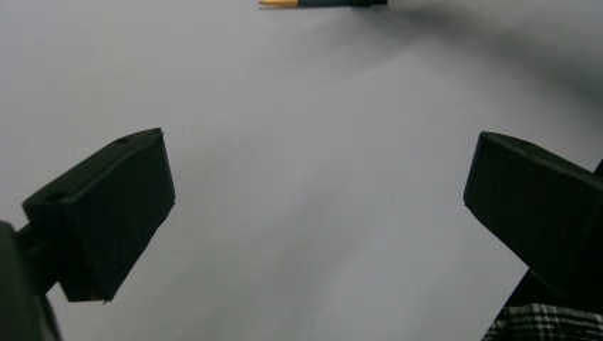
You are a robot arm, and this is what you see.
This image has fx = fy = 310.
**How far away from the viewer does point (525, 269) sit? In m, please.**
Approximately 0.187 m.

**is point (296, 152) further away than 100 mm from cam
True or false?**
true

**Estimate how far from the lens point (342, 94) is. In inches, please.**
Roughly 9.9 in.

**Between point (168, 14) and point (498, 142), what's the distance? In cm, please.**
Around 29.4 cm.

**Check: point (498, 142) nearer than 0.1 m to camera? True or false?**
true

